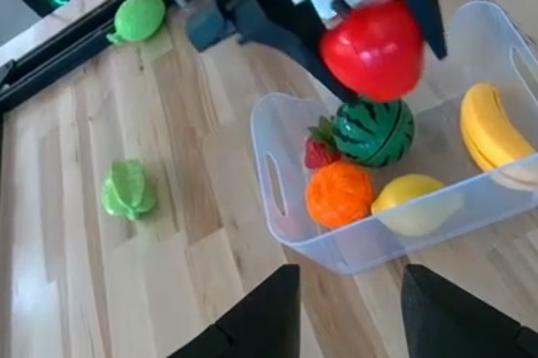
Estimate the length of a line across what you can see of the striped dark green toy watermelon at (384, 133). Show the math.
Actual size ≈ 5.9 cm
Opposite edges: (334, 133), (413, 133)
Size in the image = 413 − 334 = 79 px
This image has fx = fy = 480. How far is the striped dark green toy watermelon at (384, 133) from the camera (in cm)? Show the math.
Depth = focal length × actual size / size in the image = 480 × 5.9 / 79 = 35.8 cm
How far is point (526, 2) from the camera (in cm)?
41.5
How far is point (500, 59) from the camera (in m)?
0.384
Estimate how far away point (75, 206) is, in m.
0.516
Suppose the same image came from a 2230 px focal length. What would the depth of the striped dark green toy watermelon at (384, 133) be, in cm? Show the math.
Depth = focal length × actual size / size in the image = 2230 × 5.9 / 79 = 166.5 cm
